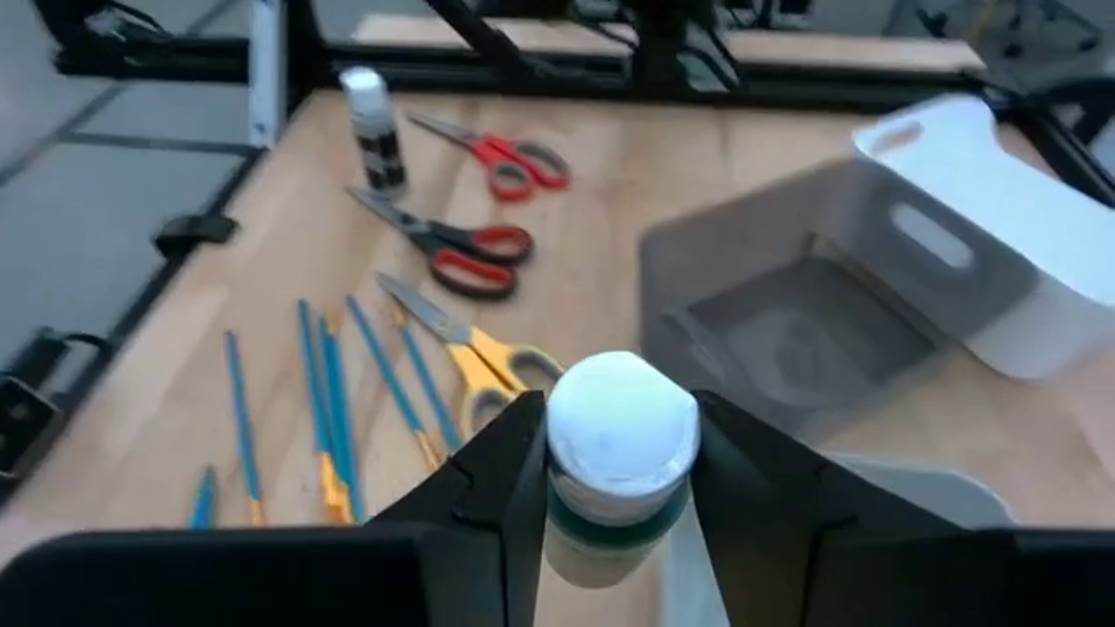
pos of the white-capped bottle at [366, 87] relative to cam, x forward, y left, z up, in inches 16.1, 5.5, 6.6
